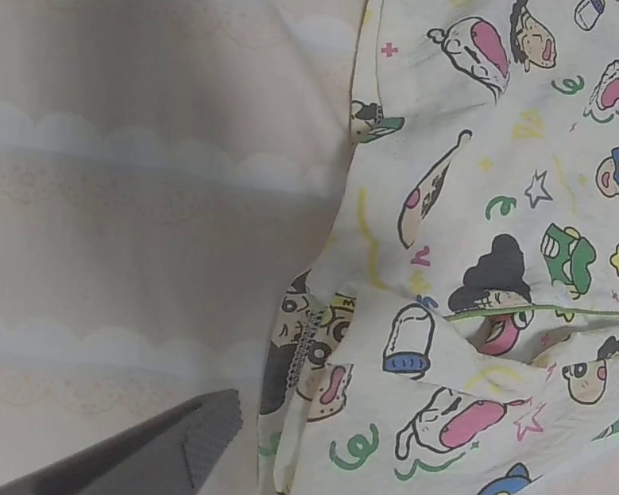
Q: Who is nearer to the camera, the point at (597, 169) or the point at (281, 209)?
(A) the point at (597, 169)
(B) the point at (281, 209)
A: (B)
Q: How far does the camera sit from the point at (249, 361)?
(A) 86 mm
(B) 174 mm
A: (B)
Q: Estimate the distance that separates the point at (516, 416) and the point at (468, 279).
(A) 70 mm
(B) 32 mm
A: (A)
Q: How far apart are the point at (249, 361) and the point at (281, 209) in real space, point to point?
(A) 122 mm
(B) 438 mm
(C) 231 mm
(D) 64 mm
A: (D)
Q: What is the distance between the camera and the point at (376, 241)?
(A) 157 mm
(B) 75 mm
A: (A)
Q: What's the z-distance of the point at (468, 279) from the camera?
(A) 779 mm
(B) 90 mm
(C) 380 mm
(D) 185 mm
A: (D)
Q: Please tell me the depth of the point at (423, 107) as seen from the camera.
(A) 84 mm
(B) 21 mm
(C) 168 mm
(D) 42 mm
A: (C)
